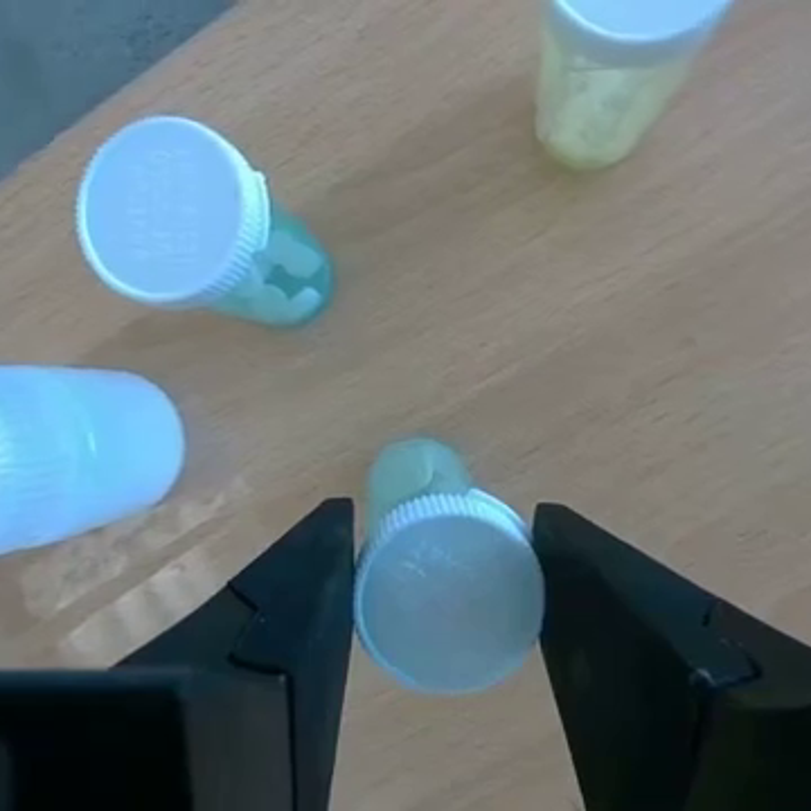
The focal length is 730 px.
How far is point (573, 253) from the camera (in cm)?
15.3
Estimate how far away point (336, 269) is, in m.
0.16
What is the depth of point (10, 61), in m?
1.22
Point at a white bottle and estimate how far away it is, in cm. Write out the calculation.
Pixel: (1, 458)
Opposite edges: (8, 368), (12, 550)
Size in the image = sqrt((12 - 8)^2 + (550 - 368)^2) = 182 px
True size ≈ 3.0 cm
Depth = focal length * true size / size in the image = 730 * 3.0 / 182 = 12.0 cm
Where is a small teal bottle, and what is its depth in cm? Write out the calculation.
Pixel: (190, 237)
Opposite edges: (194, 308), (223, 137)
Size in the image = sqrt((223 - 194)^2 + (308 - 137)^2) = 173 px
True size ≈ 2.4 cm
Depth = focal length * true size / size in the image = 730 * 2.4 / 173 = 10.1 cm
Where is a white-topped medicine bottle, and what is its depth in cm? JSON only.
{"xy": [620, 43], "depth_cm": 9.4}
